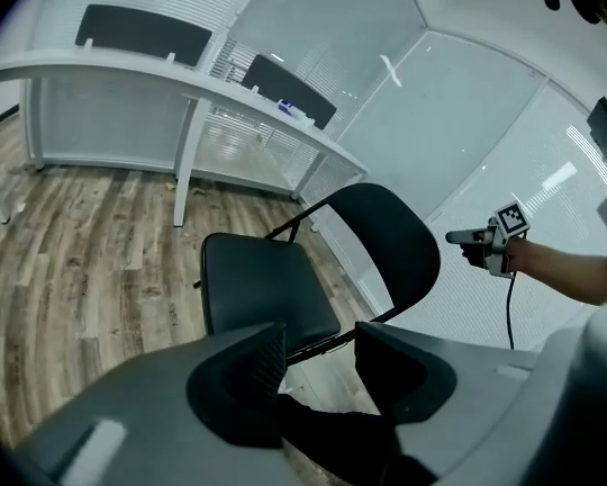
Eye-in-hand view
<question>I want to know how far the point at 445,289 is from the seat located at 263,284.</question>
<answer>1.142 m</answer>
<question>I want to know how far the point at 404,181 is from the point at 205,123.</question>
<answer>1.496 m</answer>
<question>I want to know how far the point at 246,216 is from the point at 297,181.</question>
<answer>0.813 m</answer>
